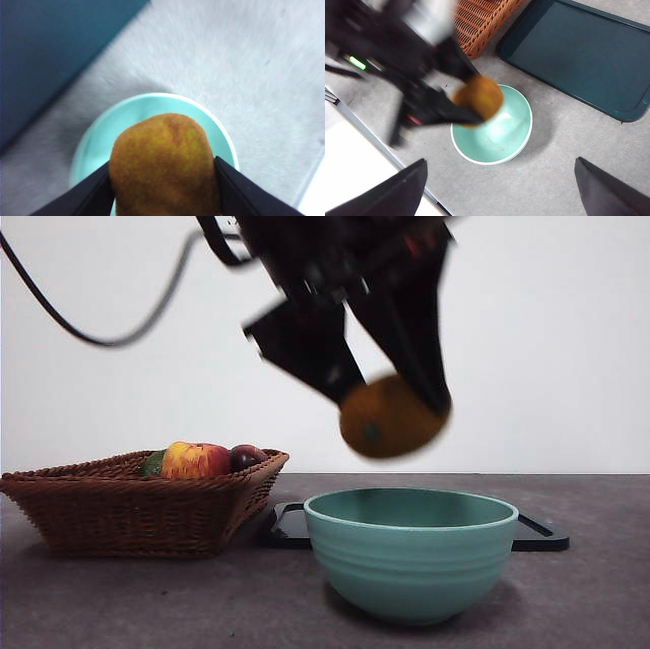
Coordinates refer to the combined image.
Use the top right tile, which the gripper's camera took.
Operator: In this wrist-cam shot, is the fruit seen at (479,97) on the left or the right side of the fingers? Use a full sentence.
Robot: The side of the gripper that the fruit seen at (479,97) is on is the left.
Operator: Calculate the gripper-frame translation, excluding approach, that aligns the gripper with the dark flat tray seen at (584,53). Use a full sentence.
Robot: To aim the arm at the dark flat tray seen at (584,53), jog it 13.7 centimeters right and 0.7 centimeters up.
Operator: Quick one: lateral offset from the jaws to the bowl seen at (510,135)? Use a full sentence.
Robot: Seen from the wrist camera, the bowl seen at (510,135) is offset from the fingertips by 1.5 centimeters right.
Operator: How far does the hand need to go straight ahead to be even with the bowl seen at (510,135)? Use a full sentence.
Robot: The approach-axis offset between the TCP and the bowl seen at (510,135) is 24.2 centimeters.
